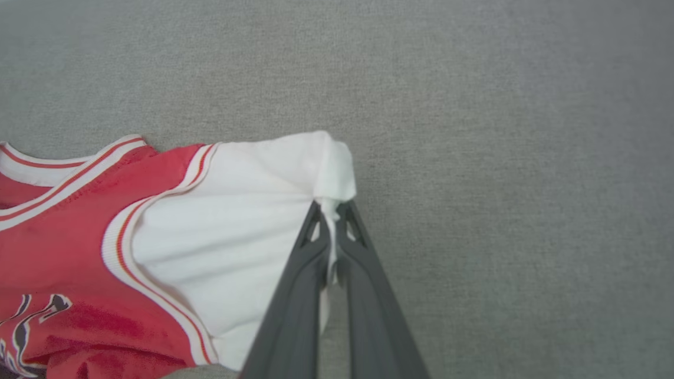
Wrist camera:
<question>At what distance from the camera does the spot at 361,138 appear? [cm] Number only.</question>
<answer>19.2</answer>
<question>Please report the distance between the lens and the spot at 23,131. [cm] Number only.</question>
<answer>22.7</answer>
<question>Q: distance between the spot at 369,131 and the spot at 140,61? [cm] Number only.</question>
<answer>20.9</answer>
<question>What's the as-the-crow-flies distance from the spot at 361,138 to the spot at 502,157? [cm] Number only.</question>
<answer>9.0</answer>
